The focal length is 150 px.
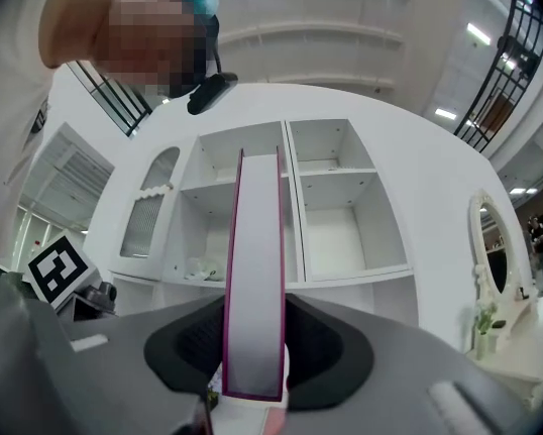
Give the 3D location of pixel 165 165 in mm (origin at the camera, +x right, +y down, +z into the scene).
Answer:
(-477, -242, 584)

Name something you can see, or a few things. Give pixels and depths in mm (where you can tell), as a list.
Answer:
- book (254, 269): 92 mm
- white shelf (289, 205)

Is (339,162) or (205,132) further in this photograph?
(339,162)

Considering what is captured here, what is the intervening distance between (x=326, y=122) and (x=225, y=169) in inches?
22.60

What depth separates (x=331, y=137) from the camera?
65.5 centimetres

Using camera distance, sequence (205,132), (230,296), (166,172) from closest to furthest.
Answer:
(230,296) < (166,172) < (205,132)

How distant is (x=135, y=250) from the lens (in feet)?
1.356

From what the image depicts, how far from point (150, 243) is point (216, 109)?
1327mm

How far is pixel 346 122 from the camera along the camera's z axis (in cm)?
57.9

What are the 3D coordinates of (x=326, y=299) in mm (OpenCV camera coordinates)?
(210, 306, 520)

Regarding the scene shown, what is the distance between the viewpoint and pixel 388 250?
0.403 m

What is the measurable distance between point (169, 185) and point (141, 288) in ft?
1.560

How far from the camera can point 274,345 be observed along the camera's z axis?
7.6 centimetres

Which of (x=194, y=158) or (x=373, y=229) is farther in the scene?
(x=194, y=158)

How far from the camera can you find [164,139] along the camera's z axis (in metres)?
1.126

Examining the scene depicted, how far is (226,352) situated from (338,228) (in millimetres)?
632

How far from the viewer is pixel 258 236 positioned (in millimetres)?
98

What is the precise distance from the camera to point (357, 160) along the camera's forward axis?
55.6 cm
